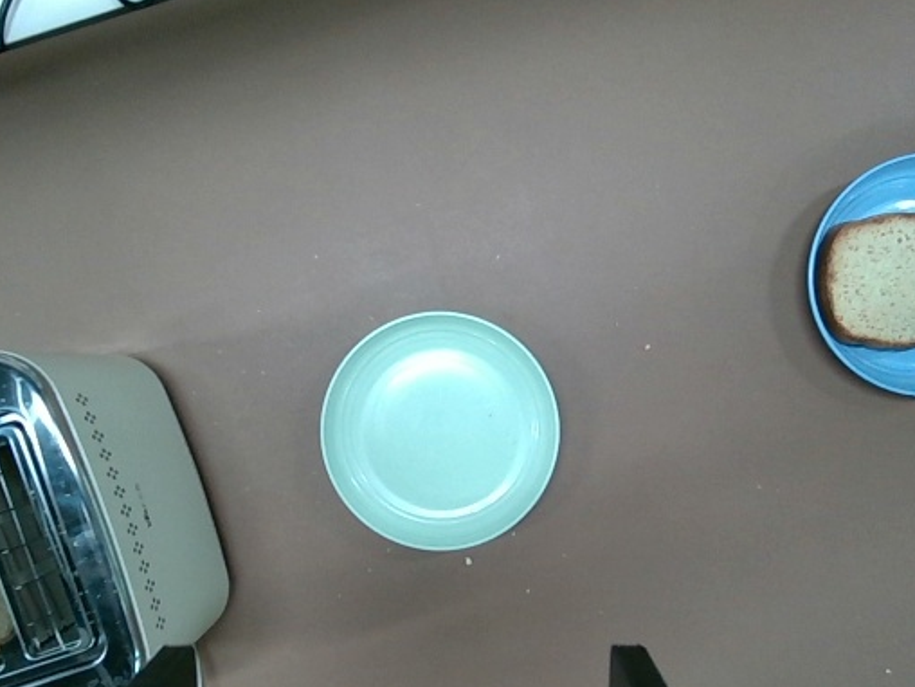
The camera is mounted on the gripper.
<question>So in this frame, is the toaster off to the left or the right of the gripper?</question>
<answer>Left.</answer>
<question>Someone wants to drag the toaster to the green plate at (438, 415). Do they drag it right or left in the picture?</question>
<answer>Right.</answer>
